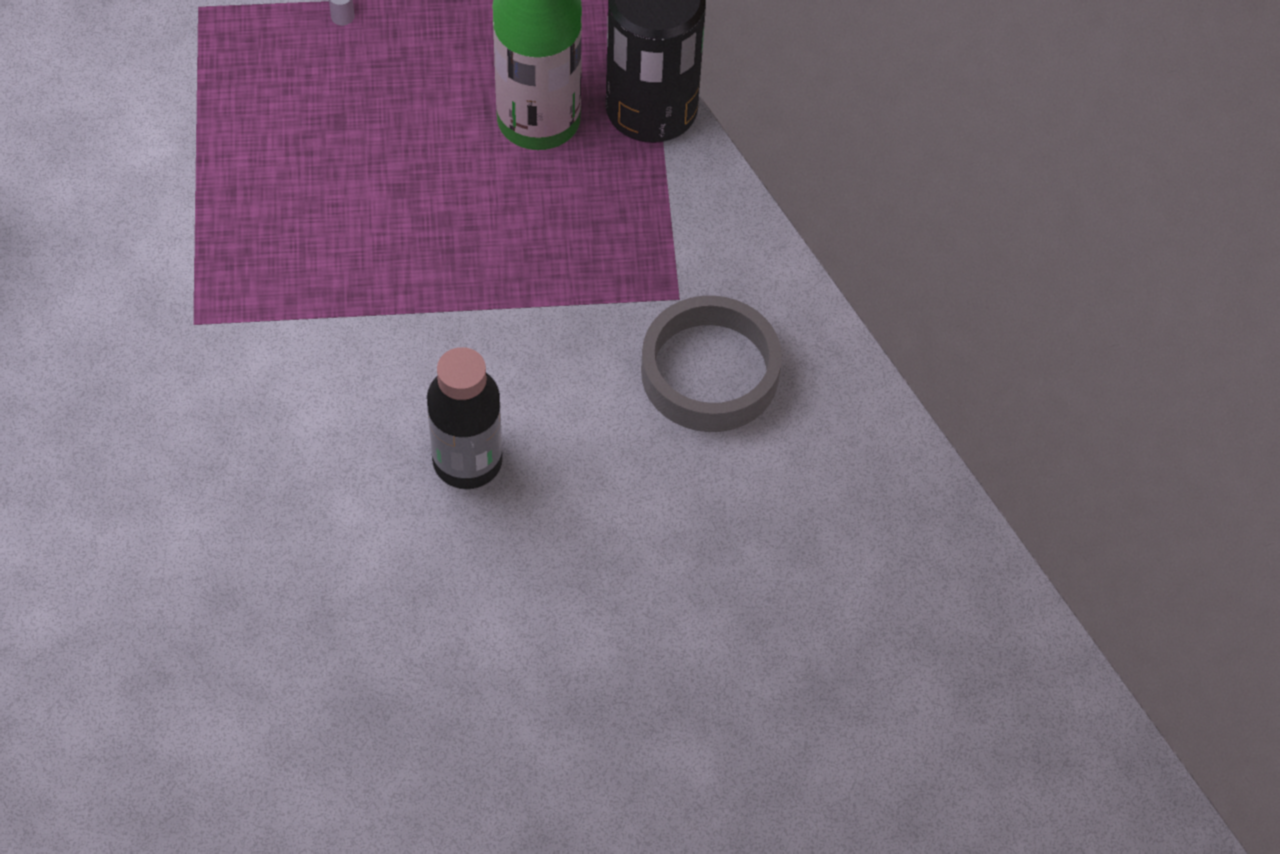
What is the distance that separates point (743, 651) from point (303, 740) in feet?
0.911

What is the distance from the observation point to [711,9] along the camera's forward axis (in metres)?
2.622

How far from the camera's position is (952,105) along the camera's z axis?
2.564 metres

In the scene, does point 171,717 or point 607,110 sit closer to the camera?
point 171,717

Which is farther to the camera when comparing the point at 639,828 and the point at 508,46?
the point at 508,46

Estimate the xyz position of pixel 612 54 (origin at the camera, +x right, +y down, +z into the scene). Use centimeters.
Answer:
(-1.9, -25.4, 167.9)

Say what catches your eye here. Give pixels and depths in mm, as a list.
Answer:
- can (654, 66): 1662 mm

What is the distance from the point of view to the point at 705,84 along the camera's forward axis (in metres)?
2.570

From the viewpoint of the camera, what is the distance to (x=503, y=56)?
5.450 feet

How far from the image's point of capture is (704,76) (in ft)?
8.448

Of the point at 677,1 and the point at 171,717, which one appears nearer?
the point at 171,717

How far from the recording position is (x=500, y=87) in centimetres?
169.6

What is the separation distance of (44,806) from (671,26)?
2.111ft

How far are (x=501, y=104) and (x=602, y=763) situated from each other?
485 millimetres

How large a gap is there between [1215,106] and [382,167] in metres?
1.166

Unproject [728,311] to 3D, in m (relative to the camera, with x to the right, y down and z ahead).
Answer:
(0.059, -0.077, 1.645)

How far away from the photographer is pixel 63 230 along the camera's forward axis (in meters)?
1.688

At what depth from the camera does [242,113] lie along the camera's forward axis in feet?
5.720
